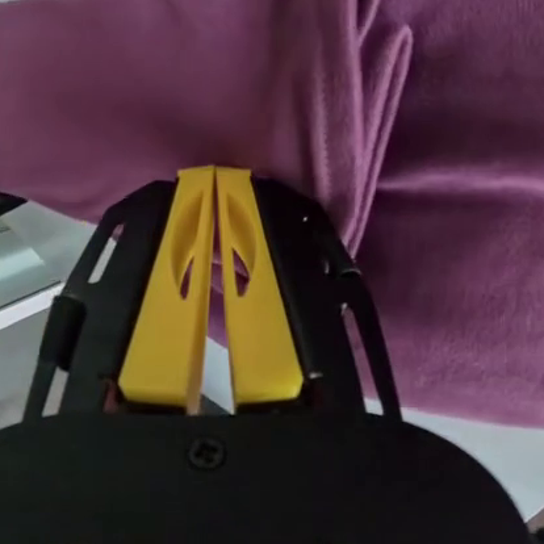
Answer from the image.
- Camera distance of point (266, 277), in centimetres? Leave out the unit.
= 8.6
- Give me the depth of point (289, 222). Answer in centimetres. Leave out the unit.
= 9.8
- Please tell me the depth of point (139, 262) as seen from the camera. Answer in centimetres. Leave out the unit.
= 8.3
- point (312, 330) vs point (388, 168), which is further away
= point (388, 168)
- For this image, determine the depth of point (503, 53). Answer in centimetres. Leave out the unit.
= 9.7
